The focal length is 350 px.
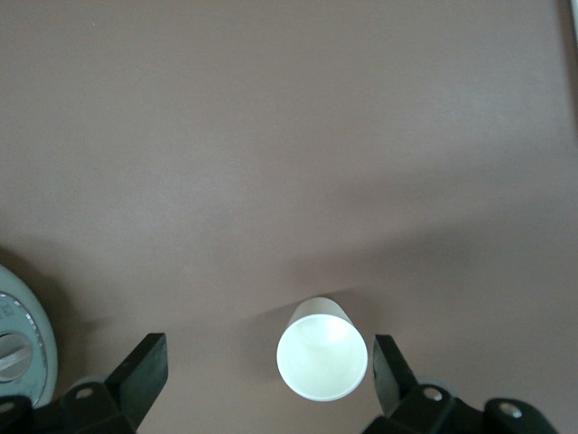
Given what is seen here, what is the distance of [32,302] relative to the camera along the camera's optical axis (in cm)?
35.3

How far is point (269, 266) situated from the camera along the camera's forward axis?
14.82 inches

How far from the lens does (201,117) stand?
0.366 meters

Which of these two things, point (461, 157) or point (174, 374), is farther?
point (174, 374)

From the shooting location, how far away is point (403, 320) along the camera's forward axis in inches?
14.83

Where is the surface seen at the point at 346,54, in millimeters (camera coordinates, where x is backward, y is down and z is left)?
(-357, -170, -56)

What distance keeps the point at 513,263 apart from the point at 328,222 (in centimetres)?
20.1

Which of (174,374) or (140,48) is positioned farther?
(174,374)

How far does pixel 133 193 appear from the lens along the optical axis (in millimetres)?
375

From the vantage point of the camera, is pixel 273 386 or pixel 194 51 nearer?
pixel 194 51

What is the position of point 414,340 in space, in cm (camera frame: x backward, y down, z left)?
(-37.8, 13.0, -13.3)

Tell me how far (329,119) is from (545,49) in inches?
8.99

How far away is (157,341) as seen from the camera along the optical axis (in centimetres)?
14.1

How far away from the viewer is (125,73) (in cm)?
36.5

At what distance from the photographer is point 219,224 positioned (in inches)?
14.74

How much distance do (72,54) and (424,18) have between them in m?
0.366

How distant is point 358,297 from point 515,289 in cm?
16.7
